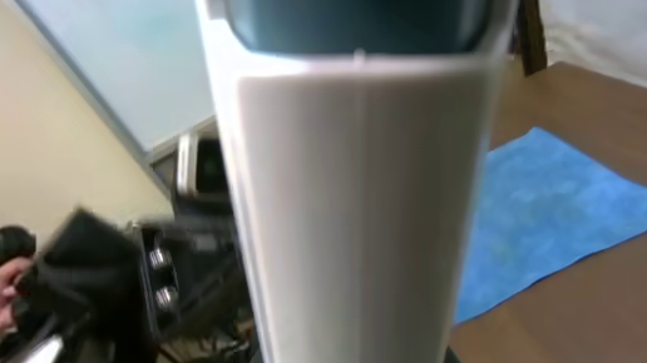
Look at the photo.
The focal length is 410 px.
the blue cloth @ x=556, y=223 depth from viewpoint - 530mm
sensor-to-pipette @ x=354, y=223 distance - 55mm
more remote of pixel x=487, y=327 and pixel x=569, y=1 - Pixel x=569, y=1
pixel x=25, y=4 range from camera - 1328mm
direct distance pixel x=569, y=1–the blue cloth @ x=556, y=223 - 496mm
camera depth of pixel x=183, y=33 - 1517mm
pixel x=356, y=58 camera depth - 46mm
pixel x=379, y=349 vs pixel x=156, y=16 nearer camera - Pixel x=379, y=349
